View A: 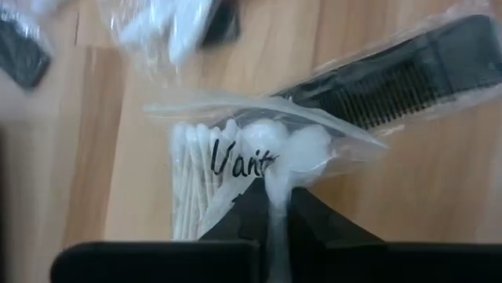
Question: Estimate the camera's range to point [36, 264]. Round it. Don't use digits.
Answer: fifteen centimetres

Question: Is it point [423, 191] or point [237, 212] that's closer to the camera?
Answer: point [237, 212]

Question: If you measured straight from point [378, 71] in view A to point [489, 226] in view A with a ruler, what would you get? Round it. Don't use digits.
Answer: eight centimetres

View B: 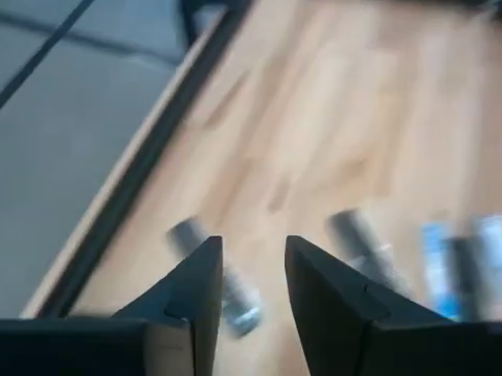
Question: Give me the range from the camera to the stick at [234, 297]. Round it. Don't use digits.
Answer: thirty-two centimetres

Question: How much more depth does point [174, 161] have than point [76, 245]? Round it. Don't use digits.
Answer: six centimetres

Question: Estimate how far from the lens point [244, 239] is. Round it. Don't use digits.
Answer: thirty-four centimetres

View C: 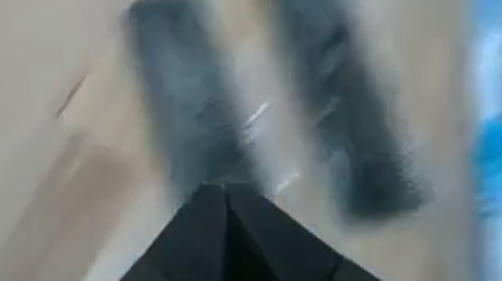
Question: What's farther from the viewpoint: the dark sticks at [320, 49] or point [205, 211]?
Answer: the dark sticks at [320, 49]

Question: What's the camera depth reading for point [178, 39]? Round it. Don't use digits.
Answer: twenty-one centimetres

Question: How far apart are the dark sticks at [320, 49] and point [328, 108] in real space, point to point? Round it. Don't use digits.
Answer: two centimetres

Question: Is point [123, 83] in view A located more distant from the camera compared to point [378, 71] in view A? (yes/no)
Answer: yes

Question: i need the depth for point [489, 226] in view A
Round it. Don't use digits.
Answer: ten centimetres

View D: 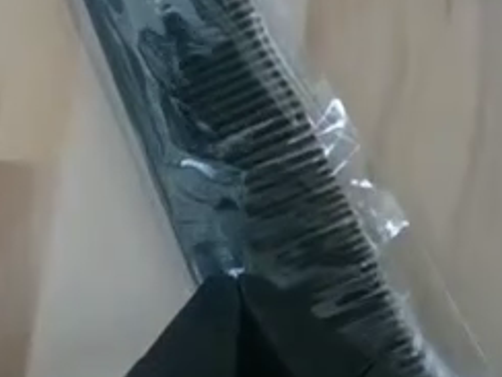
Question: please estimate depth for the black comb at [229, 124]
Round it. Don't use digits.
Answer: twelve centimetres

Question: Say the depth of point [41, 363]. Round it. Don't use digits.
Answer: eleven centimetres

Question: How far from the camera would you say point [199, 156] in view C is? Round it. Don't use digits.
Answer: nineteen centimetres

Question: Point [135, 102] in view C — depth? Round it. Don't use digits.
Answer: twenty centimetres

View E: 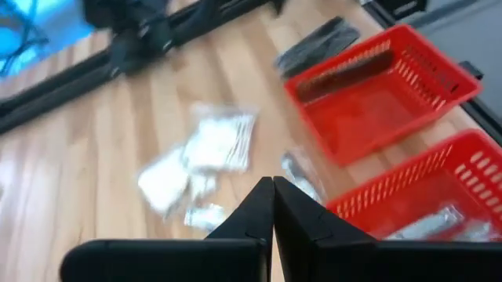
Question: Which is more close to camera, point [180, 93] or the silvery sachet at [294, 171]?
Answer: the silvery sachet at [294, 171]

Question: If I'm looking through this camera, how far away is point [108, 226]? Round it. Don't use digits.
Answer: thirty-four centimetres

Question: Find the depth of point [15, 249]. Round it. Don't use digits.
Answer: thirty-seven centimetres

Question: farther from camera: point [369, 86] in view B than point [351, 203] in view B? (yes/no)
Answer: yes

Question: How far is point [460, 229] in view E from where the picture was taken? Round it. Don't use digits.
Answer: twenty-three centimetres

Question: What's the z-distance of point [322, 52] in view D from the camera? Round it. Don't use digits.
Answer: twelve centimetres

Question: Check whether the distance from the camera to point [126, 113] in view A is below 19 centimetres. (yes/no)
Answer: yes

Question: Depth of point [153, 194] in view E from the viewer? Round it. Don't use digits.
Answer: thirty-two centimetres

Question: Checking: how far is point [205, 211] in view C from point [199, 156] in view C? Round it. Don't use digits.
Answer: ten centimetres

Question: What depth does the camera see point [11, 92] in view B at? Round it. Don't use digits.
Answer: one hundred sixty-two centimetres

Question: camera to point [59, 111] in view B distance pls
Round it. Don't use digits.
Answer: one hundred fifty-four centimetres

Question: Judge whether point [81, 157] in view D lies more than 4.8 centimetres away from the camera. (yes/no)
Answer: yes

